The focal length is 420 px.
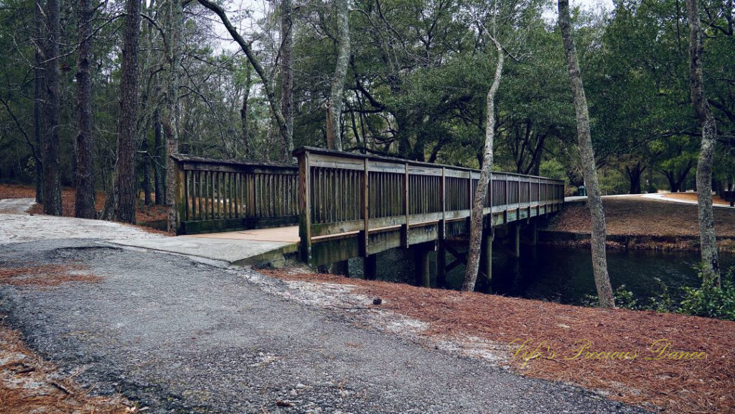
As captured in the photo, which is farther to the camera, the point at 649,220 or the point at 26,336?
the point at 649,220

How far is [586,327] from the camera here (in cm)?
390

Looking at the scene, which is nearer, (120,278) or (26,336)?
(26,336)

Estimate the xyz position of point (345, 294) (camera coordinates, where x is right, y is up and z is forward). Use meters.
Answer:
(-0.23, -0.93, 4.48)

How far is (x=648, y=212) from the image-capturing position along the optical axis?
2311 cm

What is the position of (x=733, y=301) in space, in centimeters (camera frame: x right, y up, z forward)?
(585, -151, 667)

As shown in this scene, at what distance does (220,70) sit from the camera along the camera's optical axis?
18.3 m

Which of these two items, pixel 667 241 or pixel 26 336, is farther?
pixel 667 241

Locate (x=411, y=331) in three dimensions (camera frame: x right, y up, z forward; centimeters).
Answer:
(36, -101, 339)

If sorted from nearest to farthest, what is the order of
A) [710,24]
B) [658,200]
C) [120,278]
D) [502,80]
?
1. [120,278]
2. [710,24]
3. [502,80]
4. [658,200]

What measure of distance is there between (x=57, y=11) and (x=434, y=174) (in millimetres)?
15245

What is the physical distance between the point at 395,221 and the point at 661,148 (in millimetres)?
31022

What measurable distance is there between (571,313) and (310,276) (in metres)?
3.10

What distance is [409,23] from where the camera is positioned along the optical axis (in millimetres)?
20234

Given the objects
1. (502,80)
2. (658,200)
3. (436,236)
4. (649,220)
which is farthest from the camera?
(658,200)

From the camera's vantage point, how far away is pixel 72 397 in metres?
1.98

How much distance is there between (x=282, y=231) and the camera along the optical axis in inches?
309

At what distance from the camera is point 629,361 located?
295cm

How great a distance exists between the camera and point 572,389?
242cm

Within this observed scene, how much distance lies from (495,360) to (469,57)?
17.2 metres

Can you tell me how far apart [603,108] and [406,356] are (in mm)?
21691

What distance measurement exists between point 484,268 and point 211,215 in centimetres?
994

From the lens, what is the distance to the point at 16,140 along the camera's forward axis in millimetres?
28312
